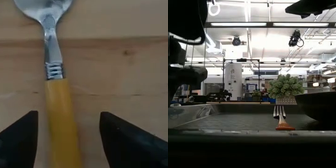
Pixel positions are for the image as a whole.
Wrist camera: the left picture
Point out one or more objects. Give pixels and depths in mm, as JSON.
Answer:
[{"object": "spoon", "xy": [52, 48], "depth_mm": 105}]

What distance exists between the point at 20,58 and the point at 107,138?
6.5 cm

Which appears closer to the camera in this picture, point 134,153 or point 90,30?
point 134,153

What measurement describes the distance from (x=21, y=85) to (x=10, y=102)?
0.012 m

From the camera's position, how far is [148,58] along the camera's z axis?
0.116 meters

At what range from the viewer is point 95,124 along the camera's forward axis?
111mm

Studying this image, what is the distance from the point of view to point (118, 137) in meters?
0.086

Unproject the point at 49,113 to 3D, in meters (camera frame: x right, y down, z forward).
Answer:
(-0.018, 0.015, 0.100)

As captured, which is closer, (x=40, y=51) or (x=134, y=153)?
(x=134, y=153)

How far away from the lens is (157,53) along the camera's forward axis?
0.382 feet

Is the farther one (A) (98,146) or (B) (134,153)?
(A) (98,146)

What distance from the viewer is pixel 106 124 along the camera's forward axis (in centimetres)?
9.7

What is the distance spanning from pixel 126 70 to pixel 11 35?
0.069 meters

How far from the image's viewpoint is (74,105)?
110 millimetres

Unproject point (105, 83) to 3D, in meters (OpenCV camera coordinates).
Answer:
(0.012, 0.000, 0.113)

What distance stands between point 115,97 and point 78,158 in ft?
0.125

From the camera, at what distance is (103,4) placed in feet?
0.380

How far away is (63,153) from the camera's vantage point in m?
0.098
